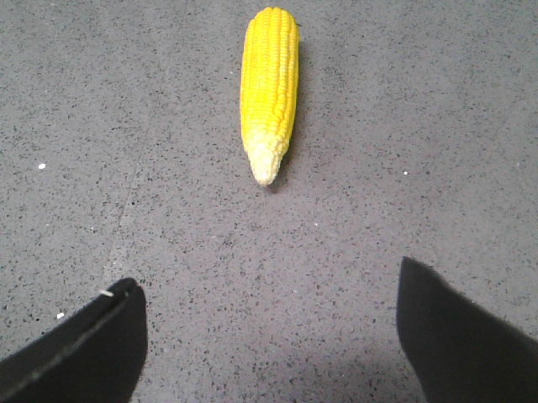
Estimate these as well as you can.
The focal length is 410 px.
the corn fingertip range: 25.6 centimetres
